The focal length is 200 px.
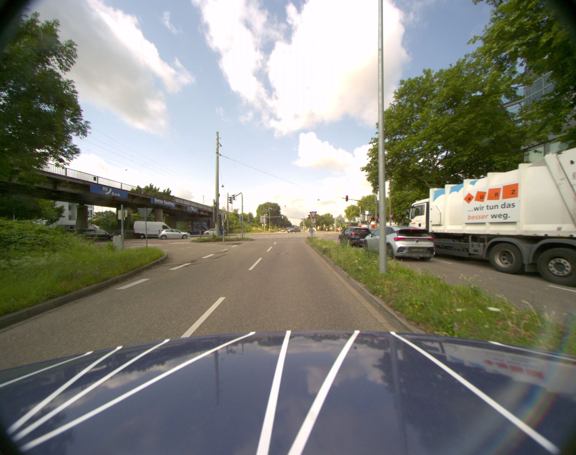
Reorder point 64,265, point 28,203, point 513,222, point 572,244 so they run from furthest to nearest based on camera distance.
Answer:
point 28,203 > point 64,265 > point 513,222 > point 572,244

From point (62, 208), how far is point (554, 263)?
288 feet

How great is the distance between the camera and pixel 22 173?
6.31 meters

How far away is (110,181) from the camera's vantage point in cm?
2471

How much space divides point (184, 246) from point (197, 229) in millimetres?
30309

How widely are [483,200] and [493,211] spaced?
62 centimetres

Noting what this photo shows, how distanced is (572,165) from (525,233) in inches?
76.6

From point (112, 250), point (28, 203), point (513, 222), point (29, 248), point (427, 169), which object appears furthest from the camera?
point (28, 203)

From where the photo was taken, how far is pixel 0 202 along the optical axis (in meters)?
34.4

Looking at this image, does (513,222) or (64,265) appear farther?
(64,265)

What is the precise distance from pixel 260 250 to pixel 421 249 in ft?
34.2

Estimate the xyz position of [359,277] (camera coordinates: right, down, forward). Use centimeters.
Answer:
(193, 132, 557)

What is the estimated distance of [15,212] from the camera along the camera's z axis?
35.5 meters

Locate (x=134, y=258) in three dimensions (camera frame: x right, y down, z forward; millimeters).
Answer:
(-7005, 1295, 9148)

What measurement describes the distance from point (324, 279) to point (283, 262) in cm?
358

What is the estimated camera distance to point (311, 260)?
32.8ft

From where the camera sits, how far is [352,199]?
1032 inches

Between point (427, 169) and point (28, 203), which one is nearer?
point (427, 169)

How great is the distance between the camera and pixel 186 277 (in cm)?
723

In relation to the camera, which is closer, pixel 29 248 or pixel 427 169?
pixel 29 248

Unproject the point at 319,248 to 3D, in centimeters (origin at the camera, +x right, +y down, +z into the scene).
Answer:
(198, 118, 1307)

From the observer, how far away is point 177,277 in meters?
7.25

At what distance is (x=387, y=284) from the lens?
15.7 feet
